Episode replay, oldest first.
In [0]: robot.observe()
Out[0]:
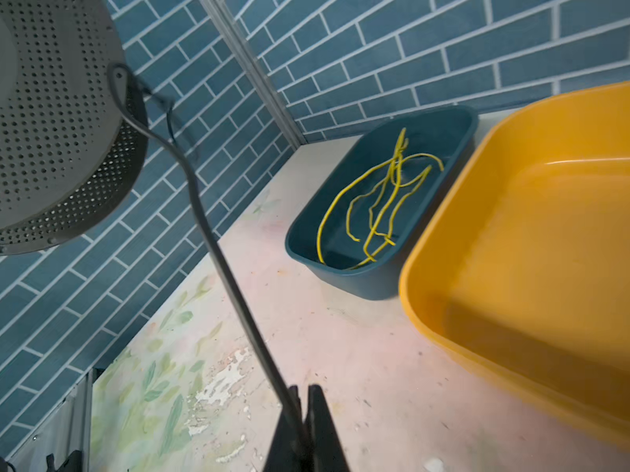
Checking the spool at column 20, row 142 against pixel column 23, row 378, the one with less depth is the spool at column 20, row 142.
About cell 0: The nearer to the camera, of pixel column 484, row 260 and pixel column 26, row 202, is pixel column 26, row 202.
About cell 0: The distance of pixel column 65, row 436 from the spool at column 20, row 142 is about 0.559 m.
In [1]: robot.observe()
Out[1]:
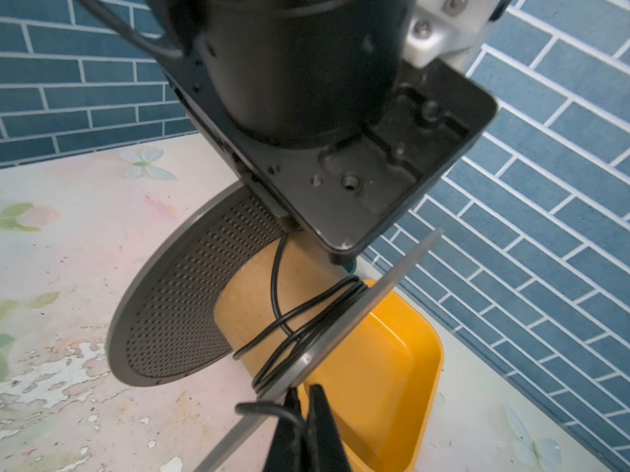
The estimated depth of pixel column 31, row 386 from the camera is 0.250 m.
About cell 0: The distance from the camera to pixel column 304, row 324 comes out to 0.321 m.
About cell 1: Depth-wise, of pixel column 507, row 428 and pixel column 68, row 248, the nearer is pixel column 68, row 248.
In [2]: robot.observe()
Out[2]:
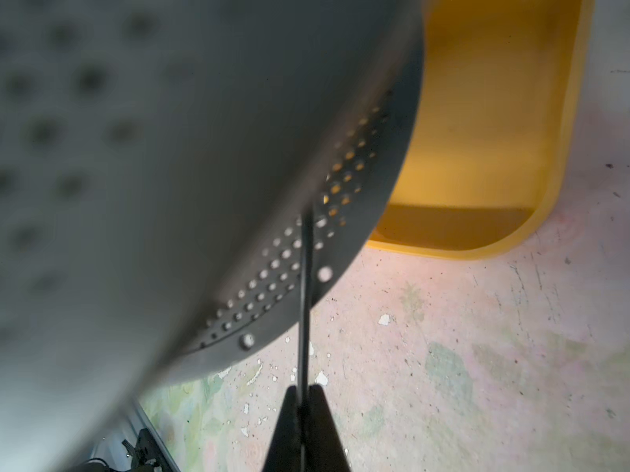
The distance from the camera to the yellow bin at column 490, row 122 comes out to 0.243 m.
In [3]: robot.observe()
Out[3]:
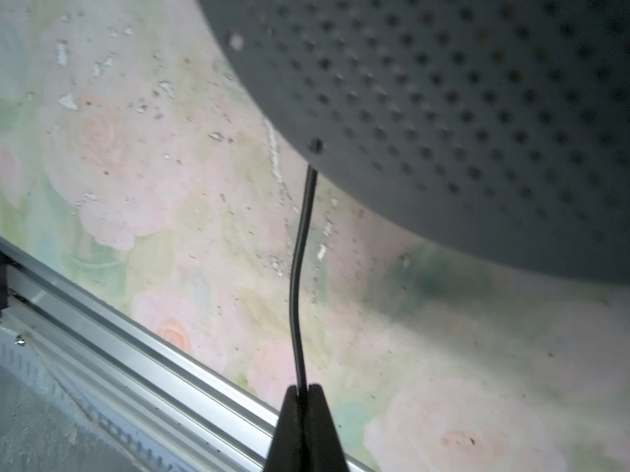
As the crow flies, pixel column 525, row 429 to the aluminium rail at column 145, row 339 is 0.237 m.
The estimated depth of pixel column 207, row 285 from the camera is 0.165 m.
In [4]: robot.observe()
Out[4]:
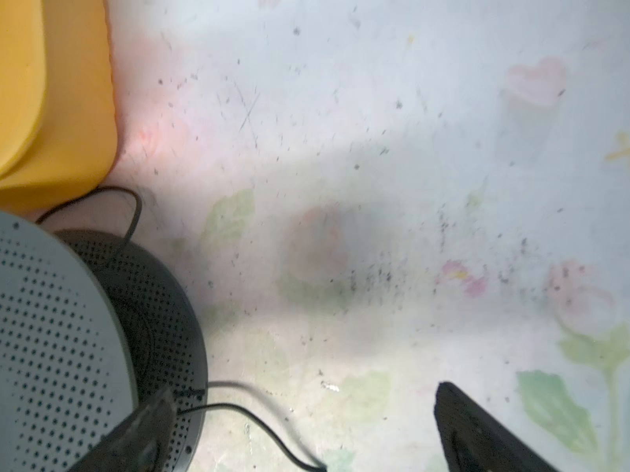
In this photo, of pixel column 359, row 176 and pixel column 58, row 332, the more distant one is pixel column 359, row 176.
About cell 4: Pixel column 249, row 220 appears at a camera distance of 0.182 m.
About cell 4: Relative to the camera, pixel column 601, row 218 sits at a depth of 0.172 m.
